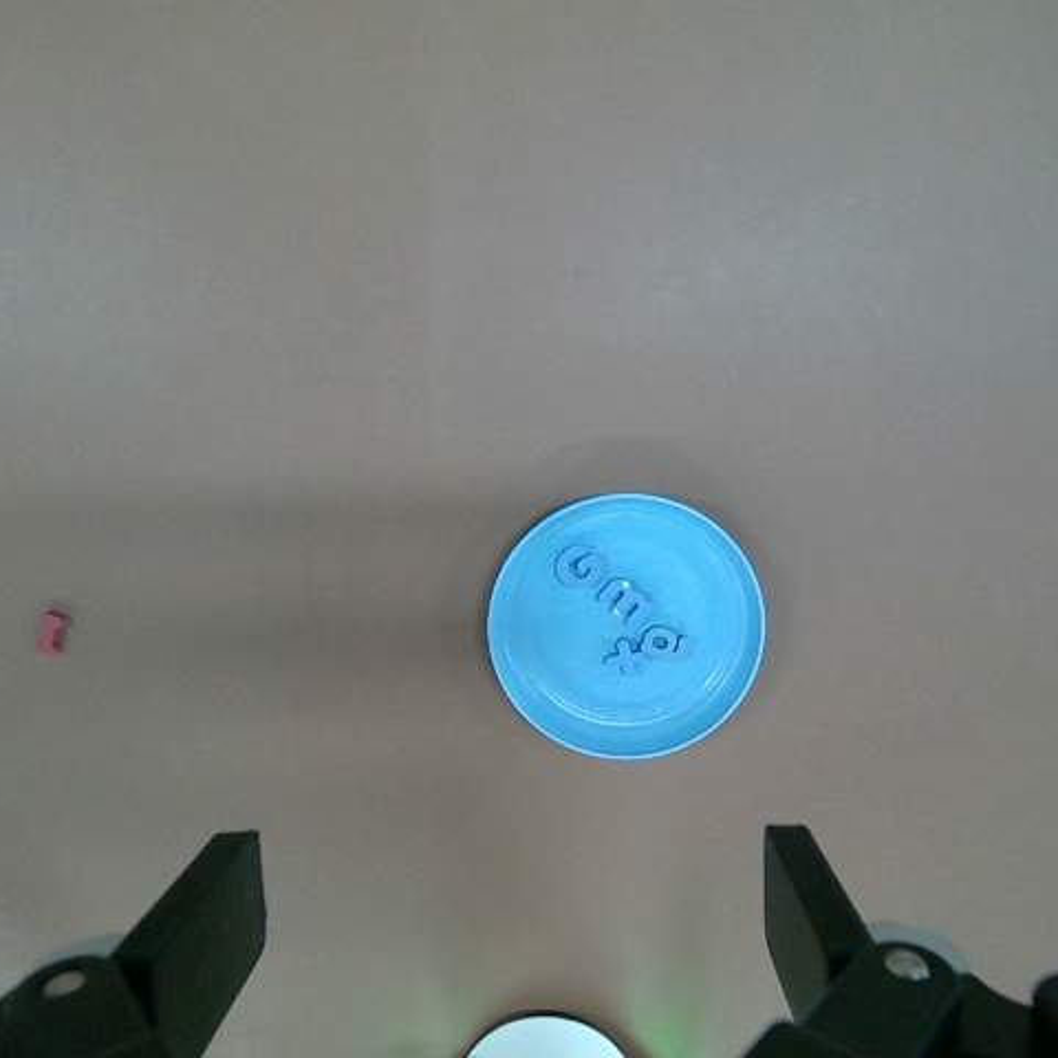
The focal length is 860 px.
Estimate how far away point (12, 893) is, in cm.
69.0
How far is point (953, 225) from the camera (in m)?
0.574
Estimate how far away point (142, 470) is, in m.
0.619
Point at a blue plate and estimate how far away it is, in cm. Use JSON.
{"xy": [624, 627], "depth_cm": 62.7}
